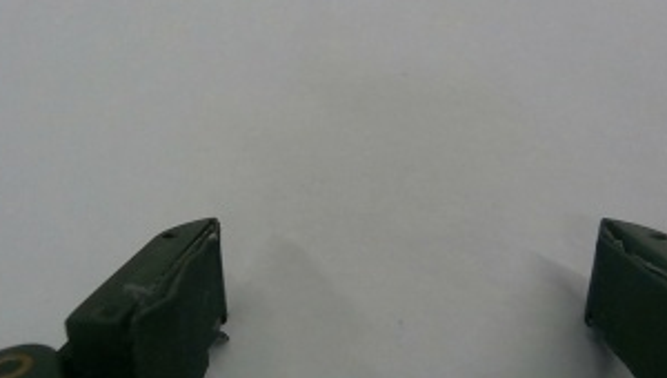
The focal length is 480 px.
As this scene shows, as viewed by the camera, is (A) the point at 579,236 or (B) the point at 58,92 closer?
(A) the point at 579,236

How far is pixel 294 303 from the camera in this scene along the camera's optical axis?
104 mm

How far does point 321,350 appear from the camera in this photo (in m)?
0.099

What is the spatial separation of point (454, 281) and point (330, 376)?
3.4 cm

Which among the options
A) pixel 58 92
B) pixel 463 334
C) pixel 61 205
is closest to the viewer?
pixel 463 334

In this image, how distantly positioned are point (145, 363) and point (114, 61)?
0.366 ft

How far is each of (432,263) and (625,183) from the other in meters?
0.055

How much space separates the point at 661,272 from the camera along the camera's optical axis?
0.068 meters

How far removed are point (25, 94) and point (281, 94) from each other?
0.072 metres

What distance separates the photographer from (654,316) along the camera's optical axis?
2.68 inches

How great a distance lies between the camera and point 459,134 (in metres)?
0.127

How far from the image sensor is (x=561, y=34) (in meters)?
0.146

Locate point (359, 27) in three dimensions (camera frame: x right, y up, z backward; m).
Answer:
(0.008, 0.049, -0.150)

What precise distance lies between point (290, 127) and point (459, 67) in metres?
0.052

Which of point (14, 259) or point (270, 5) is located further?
point (270, 5)

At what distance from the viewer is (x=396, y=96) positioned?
13.4 centimetres

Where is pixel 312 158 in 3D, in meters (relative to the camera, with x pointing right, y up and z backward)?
(-0.005, 0.007, -0.124)

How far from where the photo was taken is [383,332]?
0.100 meters

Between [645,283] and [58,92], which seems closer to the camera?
[645,283]

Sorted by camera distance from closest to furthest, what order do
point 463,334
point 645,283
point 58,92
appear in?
point 645,283, point 463,334, point 58,92

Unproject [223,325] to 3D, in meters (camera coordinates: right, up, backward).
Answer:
(-0.023, -0.029, -0.102)

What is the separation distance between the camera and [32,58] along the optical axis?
5.89 inches

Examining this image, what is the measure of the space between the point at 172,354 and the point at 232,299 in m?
0.037
